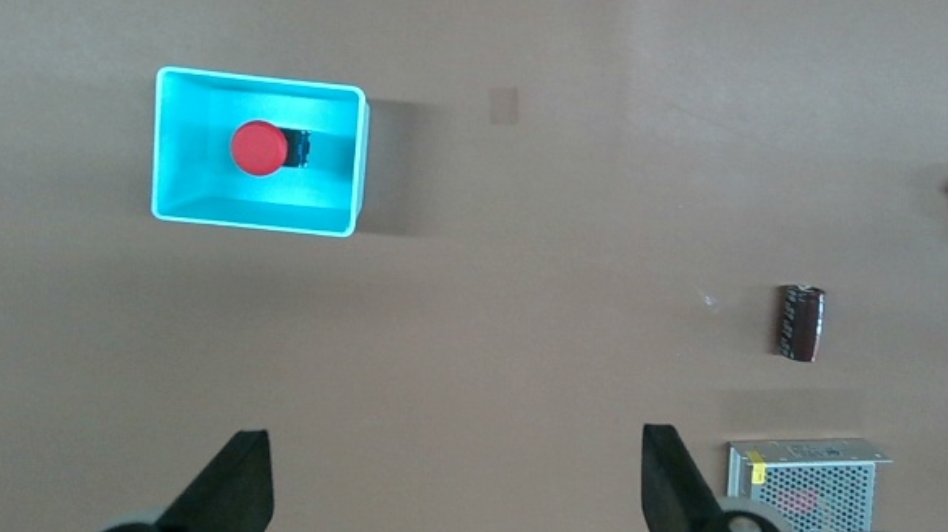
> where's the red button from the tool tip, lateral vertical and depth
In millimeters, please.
The red button is 158 millimeters to the left, 82 millimeters up and 281 millimeters forward.
